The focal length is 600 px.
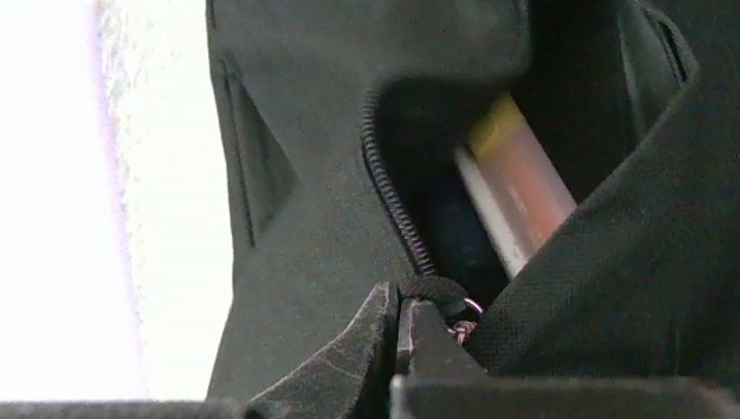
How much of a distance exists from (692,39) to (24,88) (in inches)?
31.39

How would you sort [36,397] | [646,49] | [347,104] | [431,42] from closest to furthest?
1. [646,49]
2. [431,42]
3. [347,104]
4. [36,397]

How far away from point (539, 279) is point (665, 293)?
0.043 m

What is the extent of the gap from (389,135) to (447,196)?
30mm

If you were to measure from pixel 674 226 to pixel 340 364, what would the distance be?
11.8cm

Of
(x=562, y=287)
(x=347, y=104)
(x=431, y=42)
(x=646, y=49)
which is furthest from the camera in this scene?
(x=347, y=104)

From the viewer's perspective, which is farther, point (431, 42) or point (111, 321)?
point (111, 321)

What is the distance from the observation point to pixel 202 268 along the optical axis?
60.5 cm

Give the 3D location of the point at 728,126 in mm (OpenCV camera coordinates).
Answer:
(104, -24, 166)

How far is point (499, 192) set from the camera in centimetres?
20.2

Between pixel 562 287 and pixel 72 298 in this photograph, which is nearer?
pixel 562 287

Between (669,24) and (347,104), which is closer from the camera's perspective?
(669,24)

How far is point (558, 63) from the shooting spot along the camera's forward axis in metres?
0.210

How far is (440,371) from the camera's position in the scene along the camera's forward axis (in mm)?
89

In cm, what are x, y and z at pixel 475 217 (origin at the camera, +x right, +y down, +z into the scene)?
(3.7, 0.3, 20.7)

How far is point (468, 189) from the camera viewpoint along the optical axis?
209mm

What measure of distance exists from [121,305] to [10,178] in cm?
19.4

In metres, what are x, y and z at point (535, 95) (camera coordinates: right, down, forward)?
(0.060, -0.041, 0.214)

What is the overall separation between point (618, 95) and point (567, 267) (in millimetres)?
72

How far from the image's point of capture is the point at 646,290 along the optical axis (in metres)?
0.167

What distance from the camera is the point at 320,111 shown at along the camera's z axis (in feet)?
0.891

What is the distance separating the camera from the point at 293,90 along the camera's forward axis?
28.8 cm

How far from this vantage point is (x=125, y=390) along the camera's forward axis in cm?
75.6
